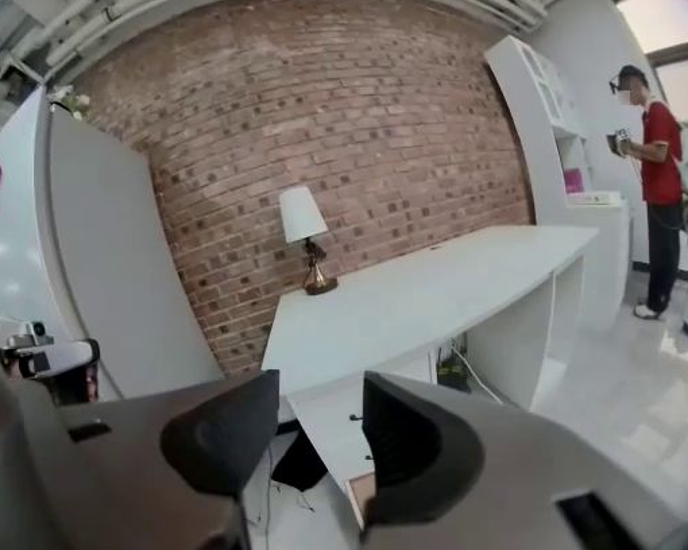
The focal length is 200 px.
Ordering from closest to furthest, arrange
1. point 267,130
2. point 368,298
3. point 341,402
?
point 341,402 < point 368,298 < point 267,130

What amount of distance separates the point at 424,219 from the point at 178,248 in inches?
45.30

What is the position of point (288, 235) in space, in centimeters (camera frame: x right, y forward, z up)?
(-19.3, 68.0, 13.9)

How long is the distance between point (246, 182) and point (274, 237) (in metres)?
0.266

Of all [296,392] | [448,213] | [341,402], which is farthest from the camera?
[448,213]

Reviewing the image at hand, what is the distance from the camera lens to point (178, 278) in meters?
0.666

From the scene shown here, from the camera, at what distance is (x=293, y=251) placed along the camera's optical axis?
0.841m

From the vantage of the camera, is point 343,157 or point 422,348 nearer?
point 422,348

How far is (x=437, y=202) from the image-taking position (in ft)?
3.194

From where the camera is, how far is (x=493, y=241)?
2.552 feet

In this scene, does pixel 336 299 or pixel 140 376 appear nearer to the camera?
pixel 140 376

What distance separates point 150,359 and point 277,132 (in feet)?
3.118

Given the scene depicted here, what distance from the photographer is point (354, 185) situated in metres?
0.857

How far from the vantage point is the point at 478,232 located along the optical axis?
1.009 m

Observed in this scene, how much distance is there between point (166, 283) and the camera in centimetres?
57.1

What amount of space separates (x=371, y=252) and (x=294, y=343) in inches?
23.50

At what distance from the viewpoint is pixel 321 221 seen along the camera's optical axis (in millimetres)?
691

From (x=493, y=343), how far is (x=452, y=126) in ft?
3.729

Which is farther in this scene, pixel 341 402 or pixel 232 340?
pixel 232 340

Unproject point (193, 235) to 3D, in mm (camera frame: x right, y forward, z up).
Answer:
(-634, 717, 171)

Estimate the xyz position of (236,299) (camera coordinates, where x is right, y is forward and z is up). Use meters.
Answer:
(-0.467, 0.812, -0.112)

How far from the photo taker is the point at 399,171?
2.949 feet

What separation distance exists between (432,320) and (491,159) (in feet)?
4.090
